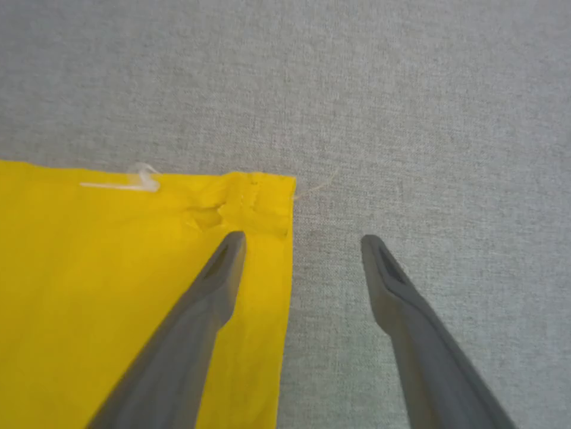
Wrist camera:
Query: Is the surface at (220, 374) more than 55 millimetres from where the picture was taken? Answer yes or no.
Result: Yes.
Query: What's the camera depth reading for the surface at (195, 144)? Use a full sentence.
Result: Seen from the camera, the surface at (195, 144) lies at a depth of 129 millimetres.
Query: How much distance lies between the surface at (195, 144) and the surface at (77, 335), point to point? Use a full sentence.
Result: The vector from the surface at (195, 144) to the surface at (77, 335) has a length of 87 millimetres.
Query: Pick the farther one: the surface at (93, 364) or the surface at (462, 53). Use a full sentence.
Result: Between the surface at (462, 53) and the surface at (93, 364), the one that lies farther from the camera is the surface at (462, 53).
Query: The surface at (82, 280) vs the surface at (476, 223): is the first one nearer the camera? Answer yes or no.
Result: Yes.
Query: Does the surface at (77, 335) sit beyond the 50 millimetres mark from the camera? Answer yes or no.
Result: Yes.
